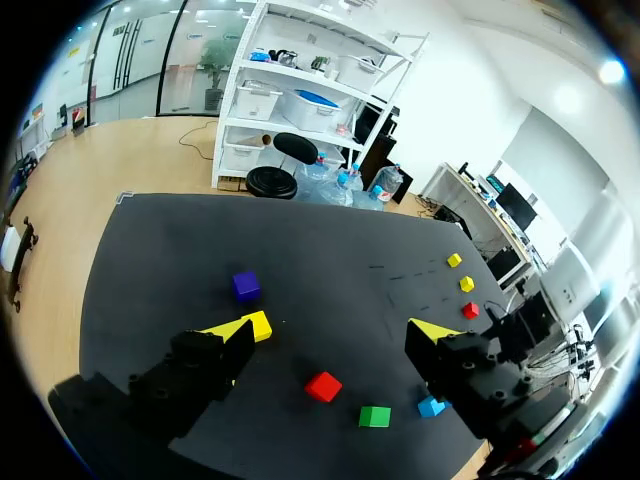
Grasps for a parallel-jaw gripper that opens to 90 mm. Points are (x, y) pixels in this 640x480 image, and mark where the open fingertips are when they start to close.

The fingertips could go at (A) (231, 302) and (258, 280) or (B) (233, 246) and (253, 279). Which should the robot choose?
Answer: A

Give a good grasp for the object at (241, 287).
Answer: [[227, 295], [262, 286]]

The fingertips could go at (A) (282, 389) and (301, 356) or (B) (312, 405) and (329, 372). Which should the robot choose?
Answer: B

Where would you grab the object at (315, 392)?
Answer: [[304, 374], [334, 399]]

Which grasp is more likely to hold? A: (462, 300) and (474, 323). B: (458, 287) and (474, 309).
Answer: A

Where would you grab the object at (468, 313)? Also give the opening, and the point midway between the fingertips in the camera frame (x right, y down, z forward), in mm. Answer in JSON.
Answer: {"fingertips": [[459, 301], [476, 322]], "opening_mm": 85, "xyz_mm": [363, 178, 443]}

